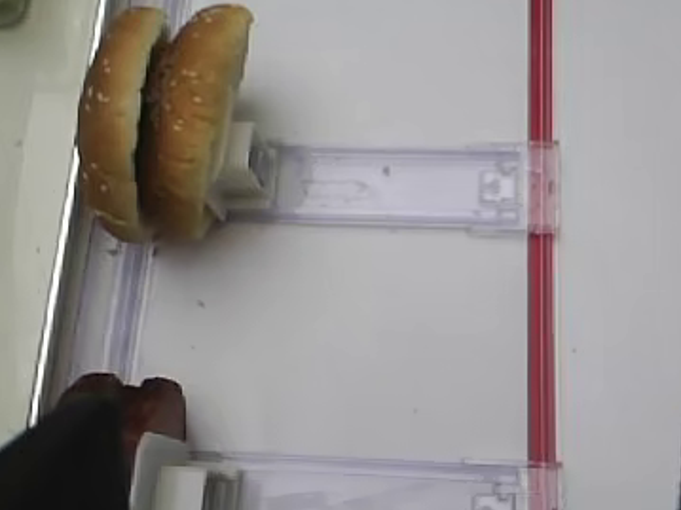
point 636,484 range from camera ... 334 mm
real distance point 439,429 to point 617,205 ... 113 mm
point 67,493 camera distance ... 104 mm
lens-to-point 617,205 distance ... 363 mm
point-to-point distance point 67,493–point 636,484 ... 273 mm
